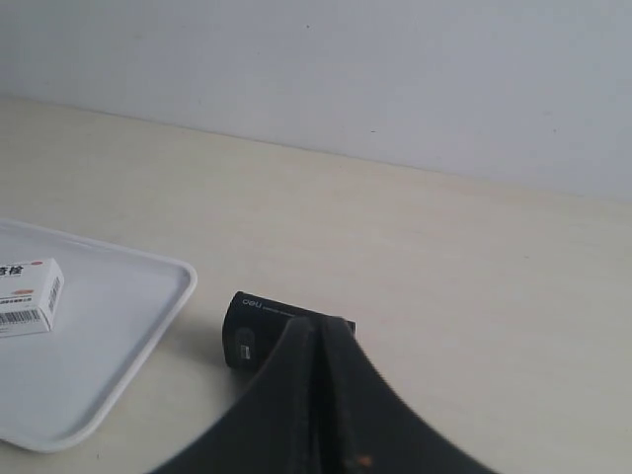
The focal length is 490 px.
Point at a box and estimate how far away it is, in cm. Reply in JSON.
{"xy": [32, 283], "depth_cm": 40.8}
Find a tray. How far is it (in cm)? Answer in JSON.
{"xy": [64, 375], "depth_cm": 37.6}
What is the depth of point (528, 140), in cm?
57.5
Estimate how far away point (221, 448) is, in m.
0.066
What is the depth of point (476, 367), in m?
0.398
